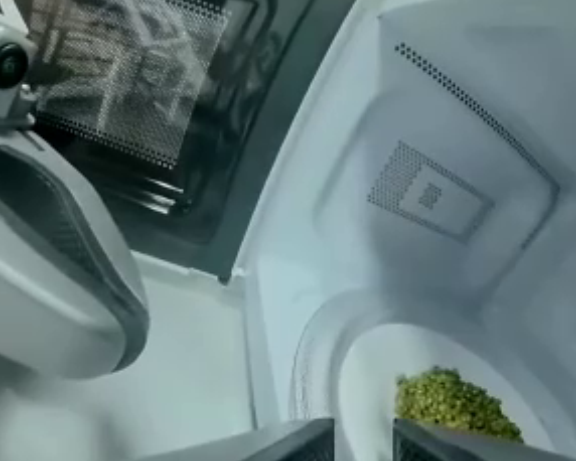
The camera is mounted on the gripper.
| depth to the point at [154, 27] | 17.6 cm. |
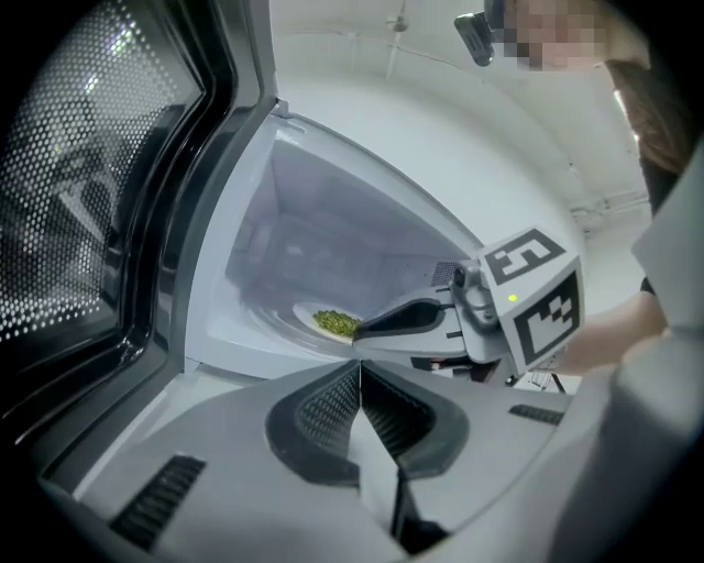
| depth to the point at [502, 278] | 9.0 cm. |
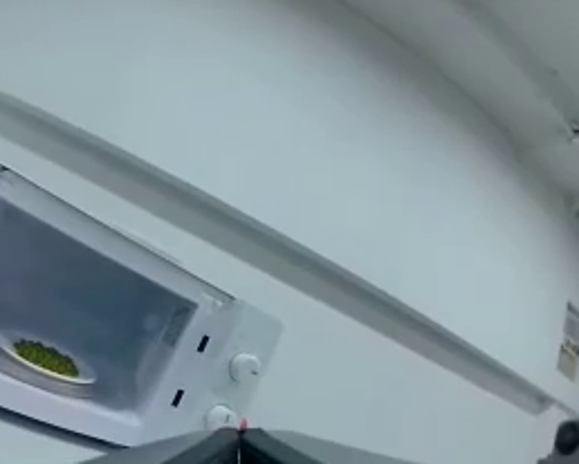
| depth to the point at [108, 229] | 34.2 cm. |
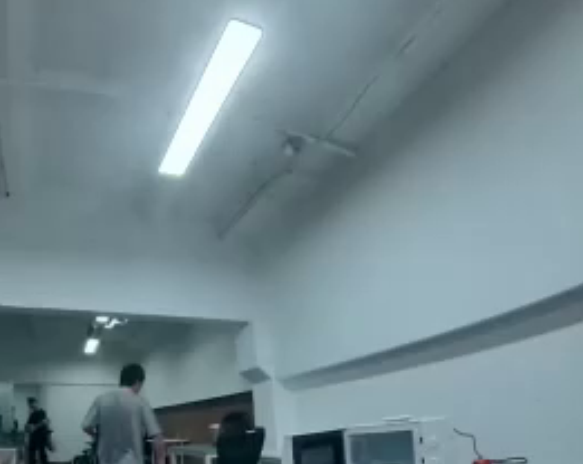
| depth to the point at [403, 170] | 268.5 cm. |
